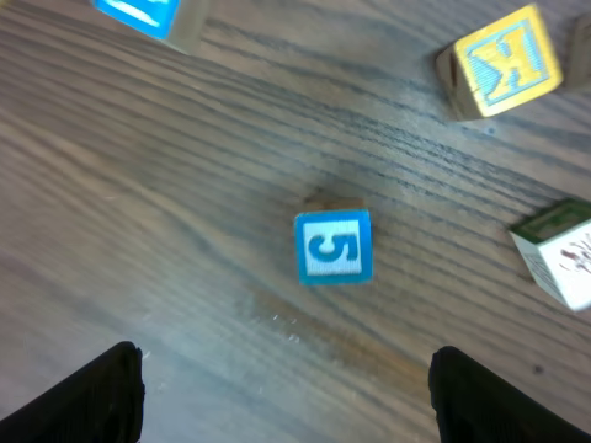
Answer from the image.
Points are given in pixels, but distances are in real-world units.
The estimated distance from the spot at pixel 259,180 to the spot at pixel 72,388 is 13.3 centimeters.
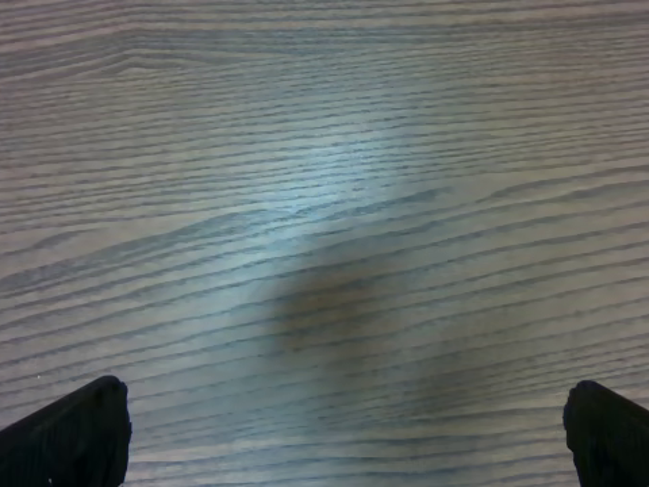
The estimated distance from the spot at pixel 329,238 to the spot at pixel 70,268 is 13.5 centimeters.
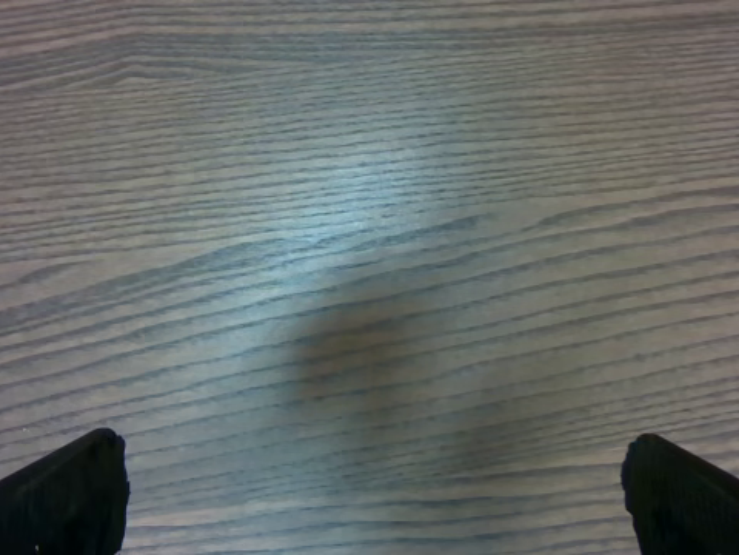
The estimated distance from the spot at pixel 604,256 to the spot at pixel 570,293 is 2.4 centimeters.
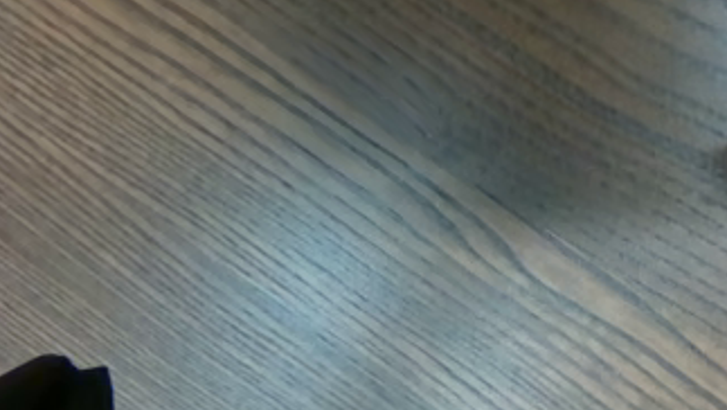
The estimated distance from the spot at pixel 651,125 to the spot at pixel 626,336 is 6.4 centimeters.
